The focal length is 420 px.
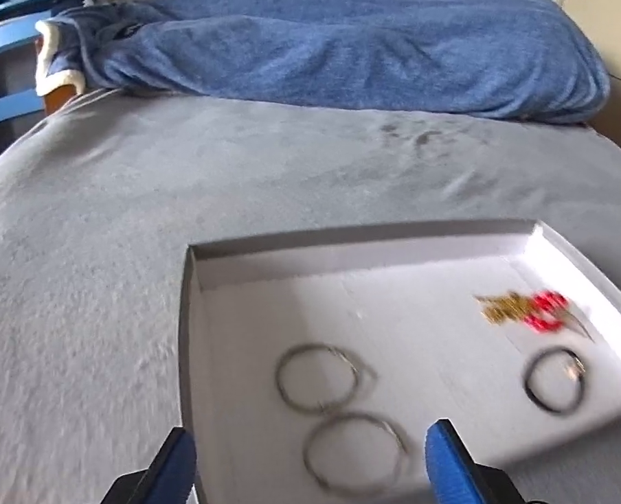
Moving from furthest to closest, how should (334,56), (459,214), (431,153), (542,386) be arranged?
(334,56)
(431,153)
(459,214)
(542,386)

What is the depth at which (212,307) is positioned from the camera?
0.270 metres

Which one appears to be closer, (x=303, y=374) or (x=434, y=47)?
(x=303, y=374)

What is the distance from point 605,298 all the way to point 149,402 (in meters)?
0.318

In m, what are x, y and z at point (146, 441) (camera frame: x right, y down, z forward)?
(-0.083, 0.092, 0.184)

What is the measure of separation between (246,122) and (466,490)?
0.654 meters

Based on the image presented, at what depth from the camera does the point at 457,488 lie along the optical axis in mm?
80

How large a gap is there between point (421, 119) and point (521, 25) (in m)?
0.454

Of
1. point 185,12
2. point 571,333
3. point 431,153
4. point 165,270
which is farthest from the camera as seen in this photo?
point 185,12

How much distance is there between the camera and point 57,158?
1.620ft

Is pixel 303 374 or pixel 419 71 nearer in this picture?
pixel 303 374

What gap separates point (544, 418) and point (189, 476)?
0.645 feet

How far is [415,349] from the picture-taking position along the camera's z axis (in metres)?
0.246

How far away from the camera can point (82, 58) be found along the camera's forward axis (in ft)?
2.462

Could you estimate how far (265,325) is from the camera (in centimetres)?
25.8

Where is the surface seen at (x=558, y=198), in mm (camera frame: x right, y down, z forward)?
(329, -85, 498)

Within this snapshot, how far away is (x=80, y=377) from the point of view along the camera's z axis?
0.214 meters

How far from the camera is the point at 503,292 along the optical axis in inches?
11.65

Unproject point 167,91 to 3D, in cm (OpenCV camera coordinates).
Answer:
(-30.7, -36.1, 84.7)

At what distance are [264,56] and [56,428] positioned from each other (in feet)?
2.808

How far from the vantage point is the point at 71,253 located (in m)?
0.325

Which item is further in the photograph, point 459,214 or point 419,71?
point 419,71

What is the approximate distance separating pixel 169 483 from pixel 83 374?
16.7 cm
